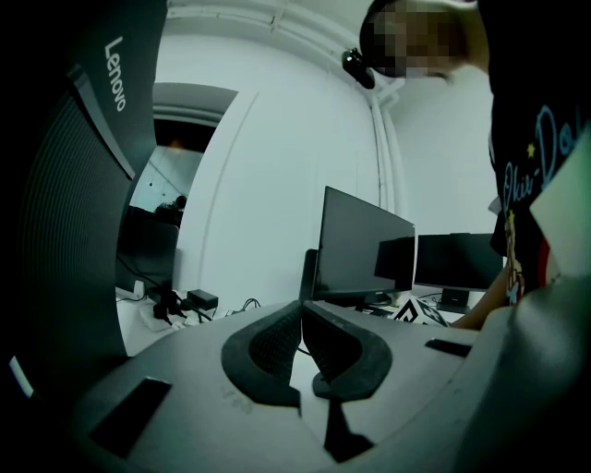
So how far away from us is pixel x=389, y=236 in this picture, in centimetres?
54.9 cm

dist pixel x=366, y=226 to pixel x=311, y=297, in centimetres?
32.4 cm

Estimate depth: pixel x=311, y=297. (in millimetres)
400 mm

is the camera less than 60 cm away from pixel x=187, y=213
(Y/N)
Y

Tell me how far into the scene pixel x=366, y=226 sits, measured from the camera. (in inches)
19.5 in

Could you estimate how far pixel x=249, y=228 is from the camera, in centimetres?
54.3 cm

